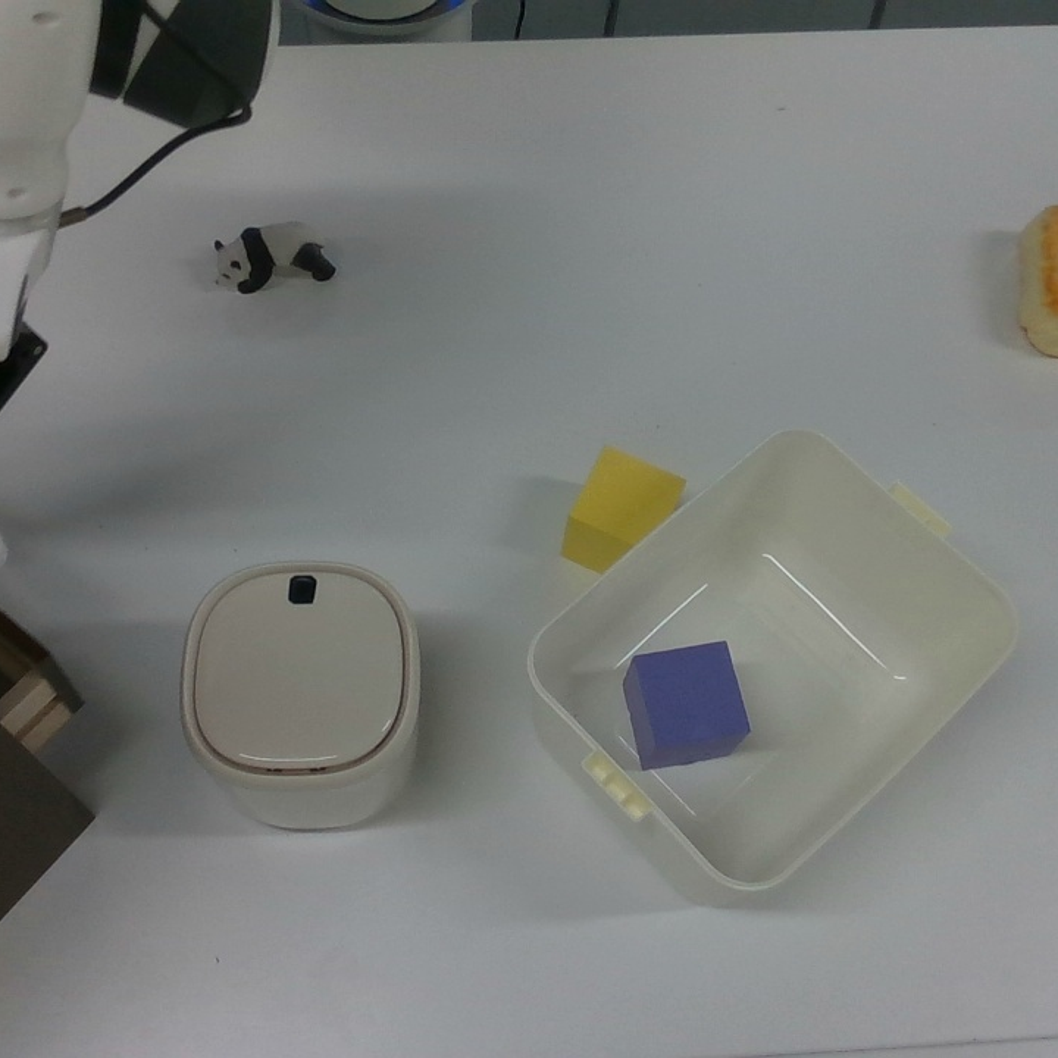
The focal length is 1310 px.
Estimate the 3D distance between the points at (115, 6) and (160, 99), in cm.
5.1
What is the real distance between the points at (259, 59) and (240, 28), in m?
0.022
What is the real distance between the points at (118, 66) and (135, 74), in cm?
0.8
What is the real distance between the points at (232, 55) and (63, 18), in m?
0.112
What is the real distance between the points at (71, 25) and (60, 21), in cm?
0.6
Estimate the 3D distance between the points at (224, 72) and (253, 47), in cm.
1.9
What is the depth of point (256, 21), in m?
0.614
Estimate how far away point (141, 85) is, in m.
0.622
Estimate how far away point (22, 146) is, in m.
0.549
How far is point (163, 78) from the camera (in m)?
0.616
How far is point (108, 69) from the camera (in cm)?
61.3
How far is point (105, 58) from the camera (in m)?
0.606
